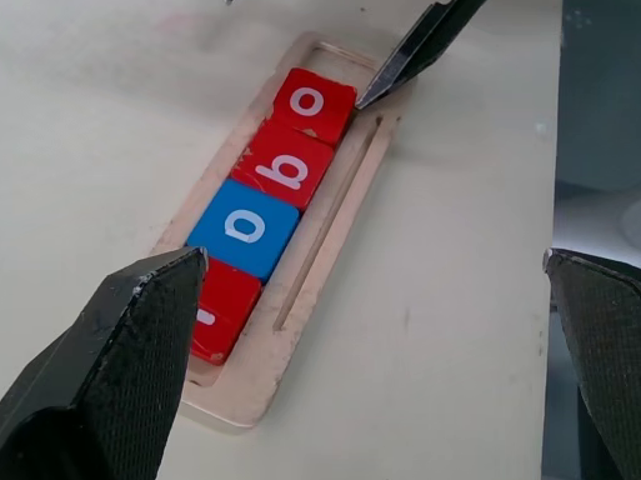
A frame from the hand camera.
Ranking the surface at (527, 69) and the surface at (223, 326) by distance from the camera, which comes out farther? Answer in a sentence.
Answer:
As for the surface at (527, 69) and the surface at (223, 326), the farther away is the surface at (527, 69).
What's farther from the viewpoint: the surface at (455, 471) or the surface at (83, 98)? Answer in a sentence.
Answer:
Between the surface at (455, 471) and the surface at (83, 98), the greater distance from the camera belongs to the surface at (83, 98).
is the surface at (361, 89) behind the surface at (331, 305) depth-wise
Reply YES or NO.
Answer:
YES
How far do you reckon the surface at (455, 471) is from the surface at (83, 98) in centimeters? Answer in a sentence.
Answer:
The straight-line distance between the surface at (455, 471) and the surface at (83, 98) is 19.4 cm.
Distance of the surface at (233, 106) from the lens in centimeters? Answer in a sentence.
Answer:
The surface at (233, 106) lies at roughly 20.6 cm from the camera.
